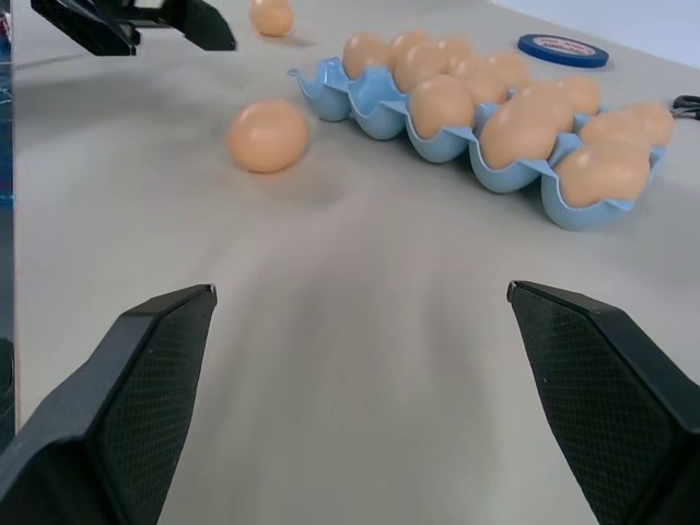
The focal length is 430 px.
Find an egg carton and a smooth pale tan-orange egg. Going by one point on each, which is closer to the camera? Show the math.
Egg carton: at (365, 101), depth ~ 30.2 cm
Smooth pale tan-orange egg: at (268, 133), depth ~ 23.5 cm
Compare the depths: 23.5 < 30.2
Closer: smooth pale tan-orange egg
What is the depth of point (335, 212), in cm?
23.3
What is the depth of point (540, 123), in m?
0.236
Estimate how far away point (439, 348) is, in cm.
16.8
